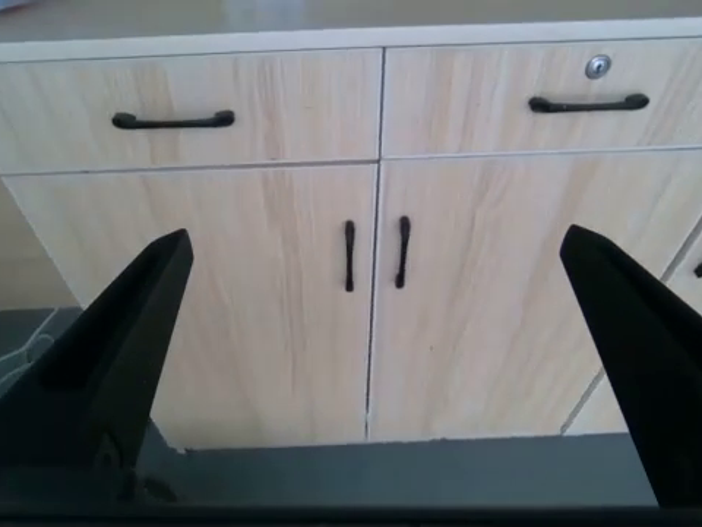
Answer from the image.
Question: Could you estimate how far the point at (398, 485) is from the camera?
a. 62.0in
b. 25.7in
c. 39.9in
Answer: c.

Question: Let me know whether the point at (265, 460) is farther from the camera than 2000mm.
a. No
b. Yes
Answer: a.

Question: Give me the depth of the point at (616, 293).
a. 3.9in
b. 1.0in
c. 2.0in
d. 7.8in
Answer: a.

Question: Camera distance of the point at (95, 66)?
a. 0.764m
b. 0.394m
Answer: b.

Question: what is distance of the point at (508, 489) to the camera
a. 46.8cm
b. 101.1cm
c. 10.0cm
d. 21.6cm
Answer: b.

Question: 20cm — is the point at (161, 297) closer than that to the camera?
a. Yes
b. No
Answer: a.

